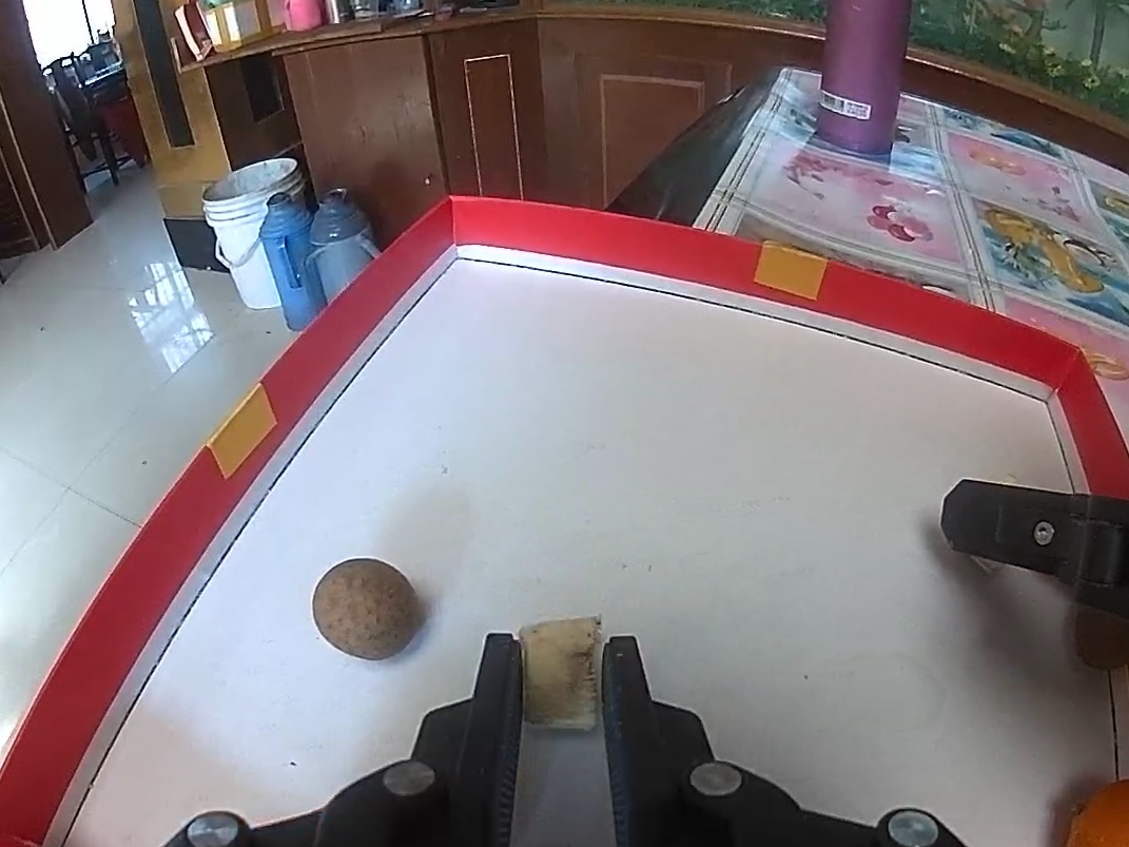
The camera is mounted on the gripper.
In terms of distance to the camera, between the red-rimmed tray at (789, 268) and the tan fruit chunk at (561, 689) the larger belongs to the red-rimmed tray.
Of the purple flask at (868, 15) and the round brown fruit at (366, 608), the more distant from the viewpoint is the purple flask.
